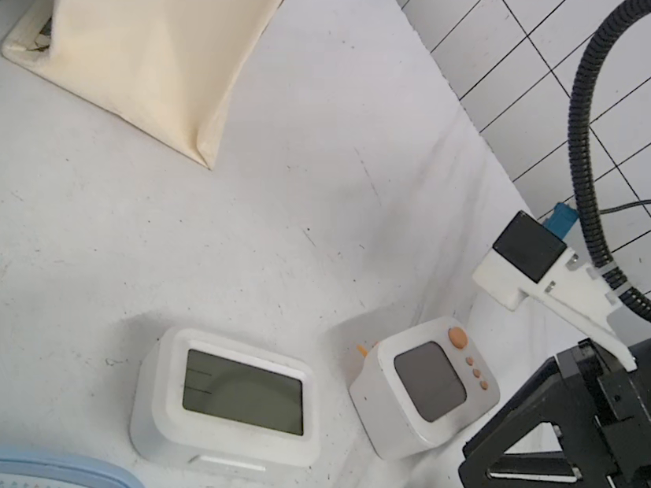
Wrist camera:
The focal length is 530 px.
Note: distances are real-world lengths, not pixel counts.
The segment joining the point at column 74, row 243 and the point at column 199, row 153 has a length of 10 cm.
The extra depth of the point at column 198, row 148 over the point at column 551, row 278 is 6 cm.
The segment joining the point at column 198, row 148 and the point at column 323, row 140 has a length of 14 cm.
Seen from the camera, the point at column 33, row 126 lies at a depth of 28 cm.
